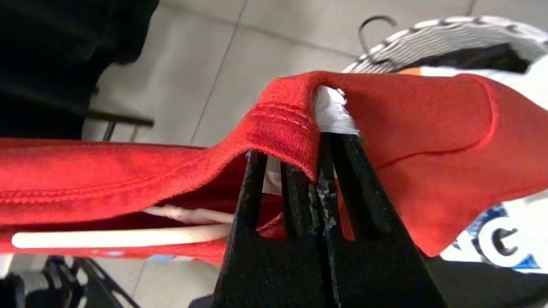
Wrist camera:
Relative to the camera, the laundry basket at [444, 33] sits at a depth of 22in.
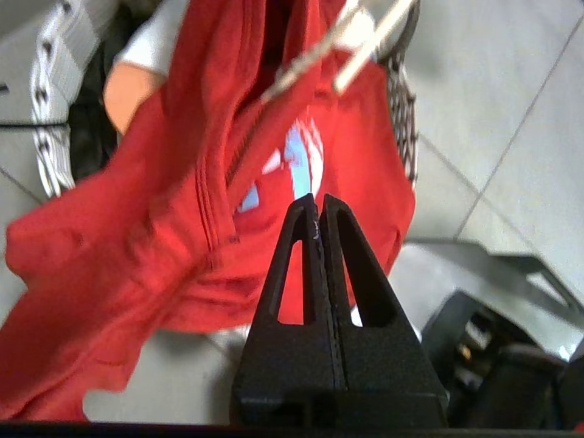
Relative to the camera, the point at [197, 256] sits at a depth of 8in.
